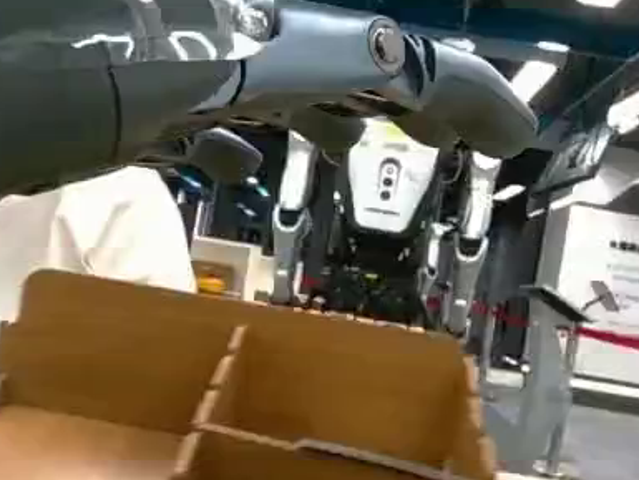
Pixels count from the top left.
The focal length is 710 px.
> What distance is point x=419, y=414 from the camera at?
Around 30.1 centimeters
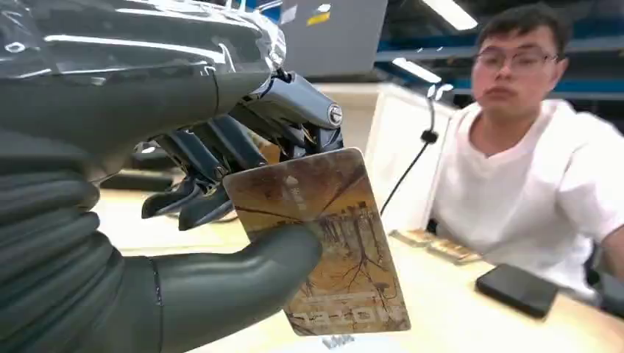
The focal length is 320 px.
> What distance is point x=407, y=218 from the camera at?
Around 58.9 centimeters
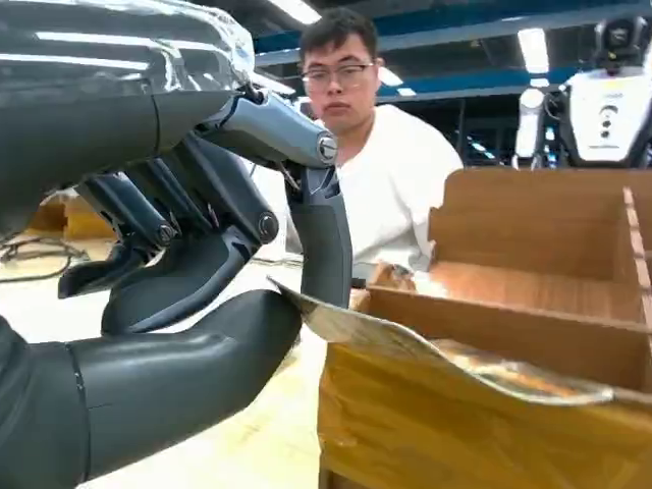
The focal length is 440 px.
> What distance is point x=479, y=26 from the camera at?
Around 400.1 centimeters
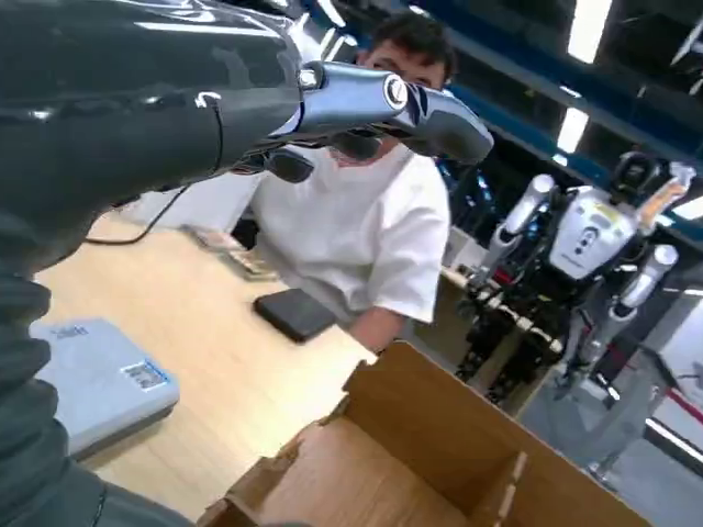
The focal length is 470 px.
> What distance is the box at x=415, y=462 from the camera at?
Around 27.7 centimeters
